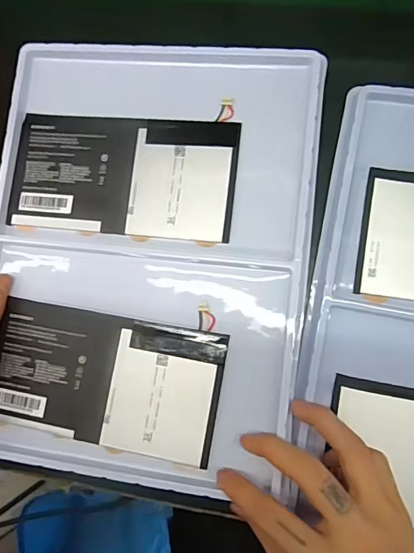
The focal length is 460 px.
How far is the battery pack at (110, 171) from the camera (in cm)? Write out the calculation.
Opposite edges: (15, 163), (235, 184)
Real span ≈ 16.9 cm
Apparent span = √((235 − 15)² + (184 − 163)²) = 221 px
Distance = focal length × real span ÷ apparent span = 460 × 16.9 ÷ 221 = 35.2 cm
